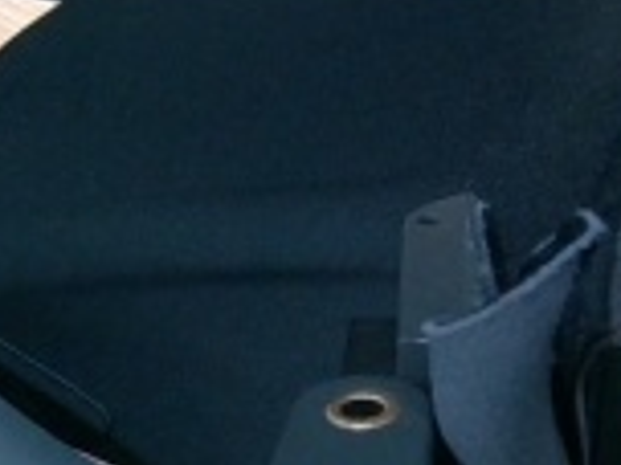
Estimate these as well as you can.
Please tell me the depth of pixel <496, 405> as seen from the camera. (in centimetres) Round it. About 7 cm
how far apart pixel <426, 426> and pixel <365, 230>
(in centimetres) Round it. About 14 cm
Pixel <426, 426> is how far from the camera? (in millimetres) About 71 mm
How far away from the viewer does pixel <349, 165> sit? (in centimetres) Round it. About 22 cm
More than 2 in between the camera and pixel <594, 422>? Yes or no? Yes
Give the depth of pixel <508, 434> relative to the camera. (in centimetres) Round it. About 7 cm
